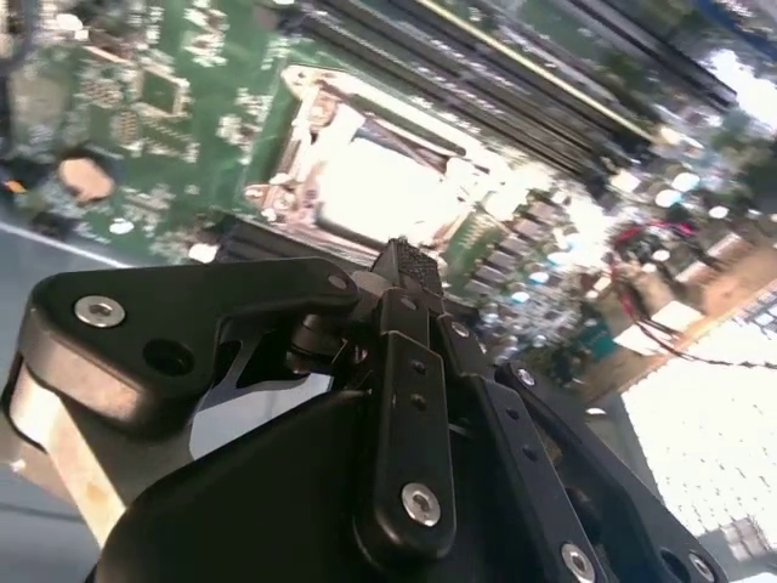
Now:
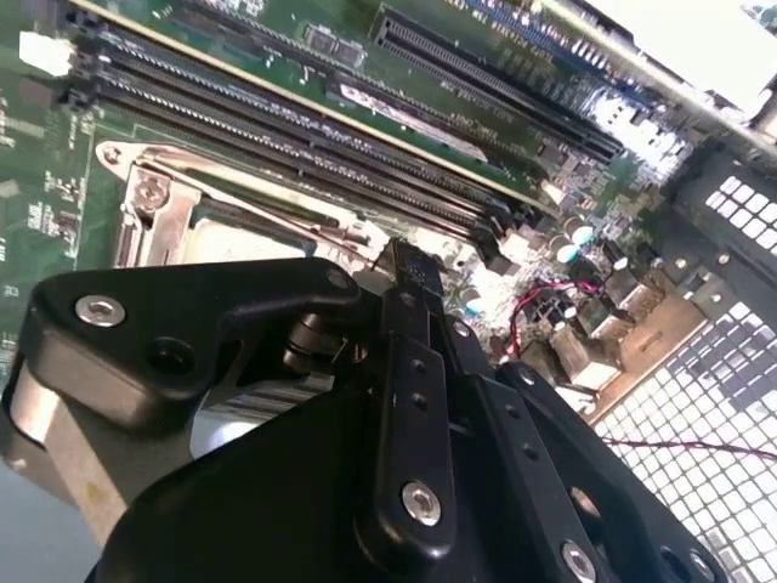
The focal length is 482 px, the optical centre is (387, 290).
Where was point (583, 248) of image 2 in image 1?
[682, 196]
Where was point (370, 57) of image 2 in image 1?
[527, 3]
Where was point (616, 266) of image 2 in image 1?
[712, 215]
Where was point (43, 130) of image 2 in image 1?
[248, 53]
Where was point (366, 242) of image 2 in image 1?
[487, 171]
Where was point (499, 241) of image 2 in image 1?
[608, 180]
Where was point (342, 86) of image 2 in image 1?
[500, 26]
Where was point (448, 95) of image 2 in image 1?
[589, 40]
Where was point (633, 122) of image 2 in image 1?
[754, 74]
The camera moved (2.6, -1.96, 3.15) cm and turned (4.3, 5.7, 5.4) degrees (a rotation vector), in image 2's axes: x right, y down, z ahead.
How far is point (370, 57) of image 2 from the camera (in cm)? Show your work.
Match in image 1: (527, 3)
Lens distortion: small
With the camera's turn undone = (527, 3) rotated by (-4.3, -5.7, -5.4) degrees = (448, 46)
Parallax in x = 448 - 370 = 78 px
Pixels from centre = 448 - 387 = 61 px
Depth = (focal length * move right - pixels from centre * move ahead) / parallax = (482 * 2.6 - 61 * 3.15) / 78 = (1253.2 - 192.15) / 78 = 1061.05 / 78 = 13.6 cm
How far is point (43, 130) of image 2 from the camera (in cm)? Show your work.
Match in image 1: (248, 53)
Lens distortion: small
With the camera's turn undone = (248, 53) rotated by (-4.3, -5.7, -5.4) degrees = (180, 105)
Parallax in x = 180 - 43 = 137 px
Pixels from centre = 180 - 387 = -207 px
Depth = (focal length * move right - pixels from centre * move ahead) / parallax = (482 * 2.6 - (-207) * 3.15) / 137 = (1253.2 - (-652.05)) / 137 = 1905.25 / 137 = 13.9 cm
